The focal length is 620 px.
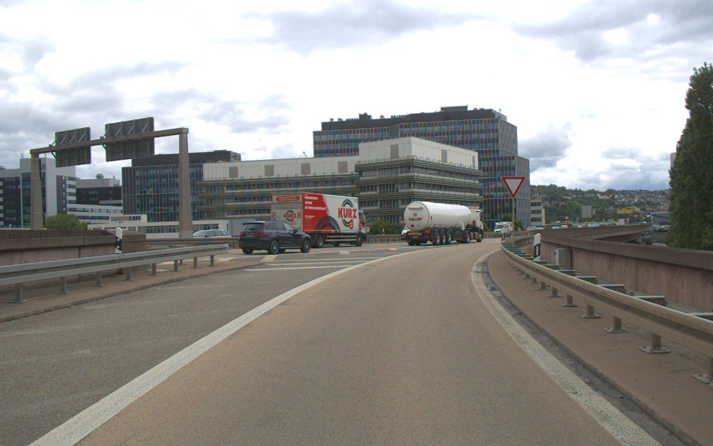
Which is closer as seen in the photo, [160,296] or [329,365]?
[329,365]

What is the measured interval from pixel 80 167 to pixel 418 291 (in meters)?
36.2

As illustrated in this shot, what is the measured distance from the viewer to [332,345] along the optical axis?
7899 mm

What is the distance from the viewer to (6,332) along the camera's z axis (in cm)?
868

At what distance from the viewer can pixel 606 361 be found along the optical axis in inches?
267

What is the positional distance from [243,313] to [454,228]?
44.6m

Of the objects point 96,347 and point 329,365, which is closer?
point 329,365

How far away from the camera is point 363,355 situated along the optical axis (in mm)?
7359

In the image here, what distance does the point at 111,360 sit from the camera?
6968 millimetres

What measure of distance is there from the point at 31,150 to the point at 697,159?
53.9m

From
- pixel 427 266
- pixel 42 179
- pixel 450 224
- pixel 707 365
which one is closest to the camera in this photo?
pixel 707 365

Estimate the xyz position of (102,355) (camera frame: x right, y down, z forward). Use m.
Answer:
(-2.95, 1.46, 7.24)

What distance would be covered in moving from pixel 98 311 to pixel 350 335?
15.9ft

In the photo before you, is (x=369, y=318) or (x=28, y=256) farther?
(x=28, y=256)

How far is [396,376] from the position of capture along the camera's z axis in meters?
6.35

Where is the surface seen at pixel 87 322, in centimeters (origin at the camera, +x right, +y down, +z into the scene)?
(-414, 145, 956)

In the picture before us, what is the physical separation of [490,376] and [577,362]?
4.33 ft

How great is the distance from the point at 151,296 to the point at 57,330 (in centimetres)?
411

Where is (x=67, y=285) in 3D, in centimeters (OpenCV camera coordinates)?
(-572, 117, 1236)

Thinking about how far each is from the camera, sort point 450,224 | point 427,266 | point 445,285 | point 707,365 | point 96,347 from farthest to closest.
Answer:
point 450,224 > point 427,266 > point 445,285 > point 96,347 > point 707,365

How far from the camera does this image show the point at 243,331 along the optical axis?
8.84 metres

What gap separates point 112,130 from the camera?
41910 millimetres

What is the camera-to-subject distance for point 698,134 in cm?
5228
